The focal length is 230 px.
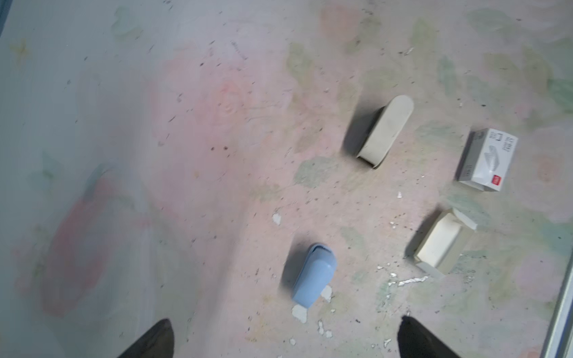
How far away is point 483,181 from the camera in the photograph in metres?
0.232

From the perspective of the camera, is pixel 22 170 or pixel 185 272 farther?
pixel 22 170

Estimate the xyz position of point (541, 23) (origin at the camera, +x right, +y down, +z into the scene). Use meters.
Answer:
(0.273, -0.155, 0.261)

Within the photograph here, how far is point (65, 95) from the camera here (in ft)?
0.940

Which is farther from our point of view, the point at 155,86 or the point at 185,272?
the point at 155,86

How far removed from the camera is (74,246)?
26.9 cm

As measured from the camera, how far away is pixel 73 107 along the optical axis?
284 mm

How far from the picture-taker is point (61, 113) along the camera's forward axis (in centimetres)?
28.5

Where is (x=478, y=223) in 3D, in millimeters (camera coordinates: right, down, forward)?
(206, 45, 245)

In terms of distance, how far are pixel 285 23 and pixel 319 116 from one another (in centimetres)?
11.0

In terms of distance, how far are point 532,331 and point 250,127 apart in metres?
0.364

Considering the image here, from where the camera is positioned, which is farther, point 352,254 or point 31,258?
point 31,258

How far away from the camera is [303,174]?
26.0 cm

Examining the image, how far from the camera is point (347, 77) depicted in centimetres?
26.7

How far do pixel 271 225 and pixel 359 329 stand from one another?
143 millimetres

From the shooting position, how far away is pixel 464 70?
10.26 inches

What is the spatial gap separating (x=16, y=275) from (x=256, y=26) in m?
0.405

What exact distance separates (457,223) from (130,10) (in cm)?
44.7

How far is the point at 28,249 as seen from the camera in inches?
10.70

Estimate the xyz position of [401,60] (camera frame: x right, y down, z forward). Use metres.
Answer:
(0.128, -0.122, 0.266)

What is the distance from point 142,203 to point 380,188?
0.903ft
